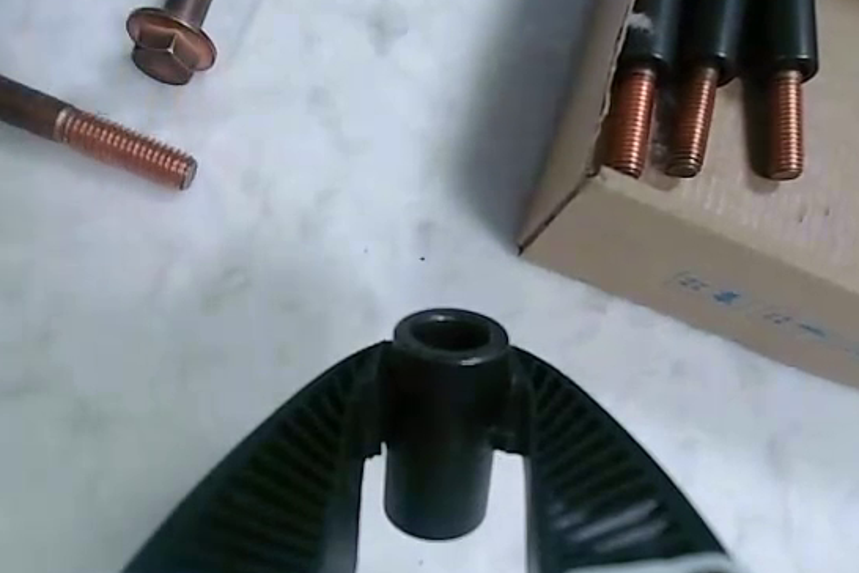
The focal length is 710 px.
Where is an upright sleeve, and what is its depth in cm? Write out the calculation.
Position in the image: (442, 449)
Edges: (454, 309), (454, 539)
Apparent span = 539 − 309 = 230 px
Actual span ≈ 4.2 cm
Distance = focal length × actual span ÷ apparent span = 710 × 4.2 ÷ 230 = 13.0 cm
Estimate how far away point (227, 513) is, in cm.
9.2
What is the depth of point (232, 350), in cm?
16.6
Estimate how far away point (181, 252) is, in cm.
17.1
